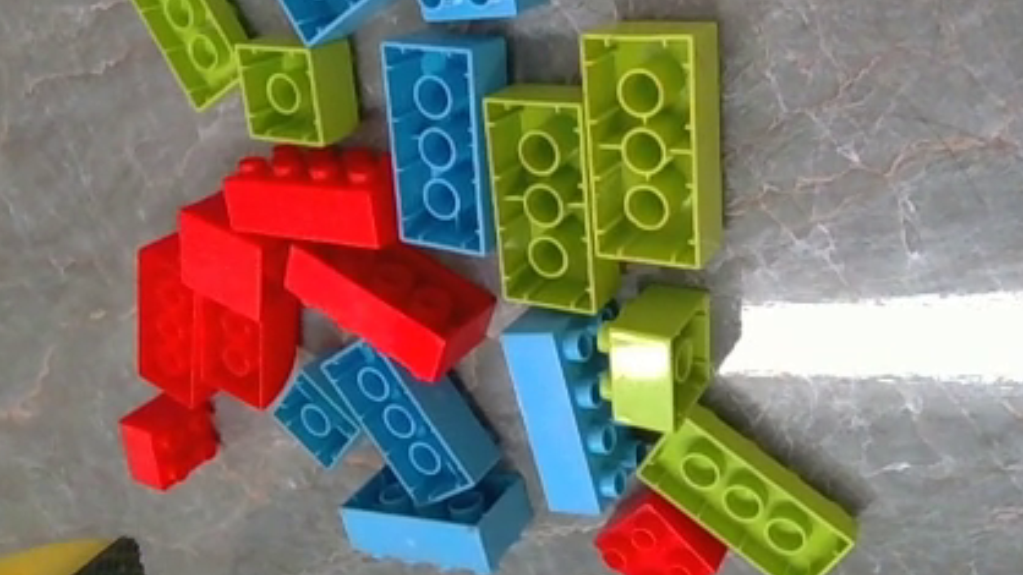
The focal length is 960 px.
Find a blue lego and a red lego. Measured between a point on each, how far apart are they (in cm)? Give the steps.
Blue lego: pixel (586, 451), depth ≈ 29.2 cm
Red lego: pixel (395, 297), depth ≈ 30.9 cm
Gap in the image plane ≈ 7.7 cm
Depth gap = 30.9 − 29.2 = 1.7 cm
Straight-line distance = √(gap in the image plane² + depth gap²) = √(7.7² + 1.7²) = 7.9 cm
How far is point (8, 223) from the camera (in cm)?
44.4
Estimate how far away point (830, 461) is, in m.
0.290
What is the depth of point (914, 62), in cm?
23.8
